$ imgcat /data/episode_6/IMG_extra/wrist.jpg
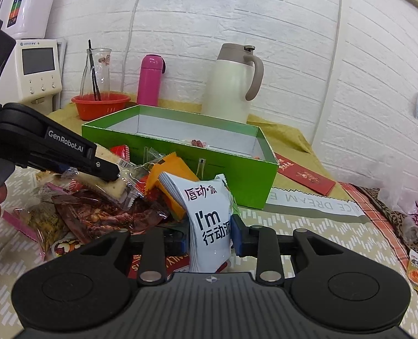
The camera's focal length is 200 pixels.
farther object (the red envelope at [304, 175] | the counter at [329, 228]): The red envelope
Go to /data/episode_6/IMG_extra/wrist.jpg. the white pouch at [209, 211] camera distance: 5 inches
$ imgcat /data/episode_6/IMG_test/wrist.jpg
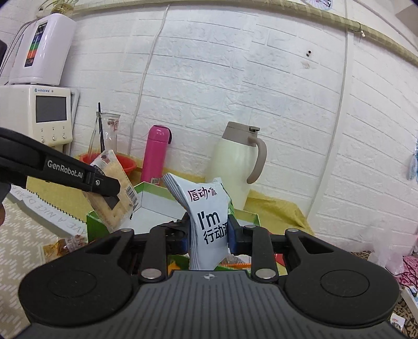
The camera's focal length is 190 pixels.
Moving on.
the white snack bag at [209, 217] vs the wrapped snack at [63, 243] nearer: The white snack bag
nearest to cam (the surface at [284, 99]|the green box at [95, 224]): The green box at [95, 224]
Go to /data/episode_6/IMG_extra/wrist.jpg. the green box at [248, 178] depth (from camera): 10 inches
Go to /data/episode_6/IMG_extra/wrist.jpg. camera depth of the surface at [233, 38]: 21 inches
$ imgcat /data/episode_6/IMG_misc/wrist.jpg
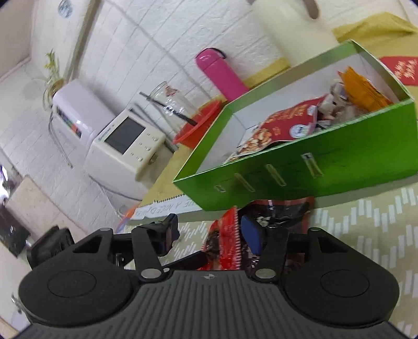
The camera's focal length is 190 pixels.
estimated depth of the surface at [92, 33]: 21 inches
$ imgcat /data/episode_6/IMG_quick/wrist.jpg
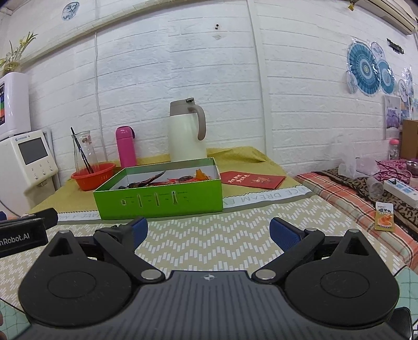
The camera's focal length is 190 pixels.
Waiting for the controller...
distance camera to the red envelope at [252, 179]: 22 inches
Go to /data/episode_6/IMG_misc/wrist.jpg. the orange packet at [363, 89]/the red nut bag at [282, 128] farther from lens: The red nut bag
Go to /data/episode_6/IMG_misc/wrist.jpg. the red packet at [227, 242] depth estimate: 6 inches
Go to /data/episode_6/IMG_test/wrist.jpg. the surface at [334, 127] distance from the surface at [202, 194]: 25 inches
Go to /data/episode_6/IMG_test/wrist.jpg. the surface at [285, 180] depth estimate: 24 inches
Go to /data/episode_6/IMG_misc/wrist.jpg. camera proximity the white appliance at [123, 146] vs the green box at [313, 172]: The green box
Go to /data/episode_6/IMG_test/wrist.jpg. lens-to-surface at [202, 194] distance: 5 inches
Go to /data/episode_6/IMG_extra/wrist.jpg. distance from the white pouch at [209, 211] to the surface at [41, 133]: 5 inches
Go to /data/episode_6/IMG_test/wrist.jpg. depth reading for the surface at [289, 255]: 3 inches
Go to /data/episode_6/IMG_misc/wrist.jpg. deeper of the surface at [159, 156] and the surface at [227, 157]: The surface at [159, 156]
